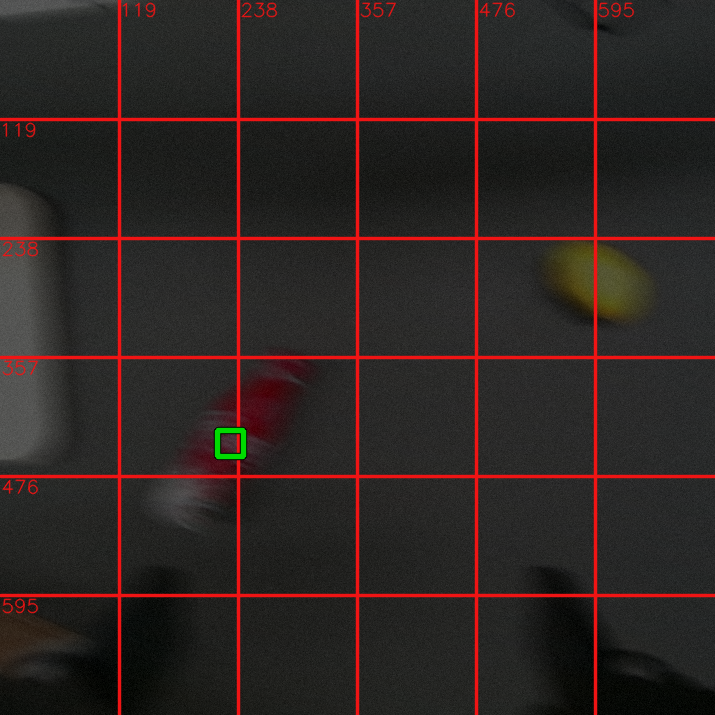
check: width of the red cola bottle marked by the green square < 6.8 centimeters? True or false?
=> True.
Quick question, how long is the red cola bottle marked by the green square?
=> Somewhere around 19.6 centimeters.
